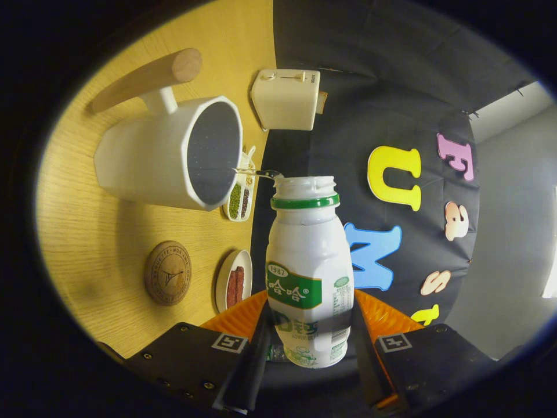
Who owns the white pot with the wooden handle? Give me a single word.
Unknown
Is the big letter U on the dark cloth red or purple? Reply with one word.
Yellow
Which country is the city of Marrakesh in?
Marrakesh is in Morocco.
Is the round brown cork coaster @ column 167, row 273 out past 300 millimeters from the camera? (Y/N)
N
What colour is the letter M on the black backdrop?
Light blue
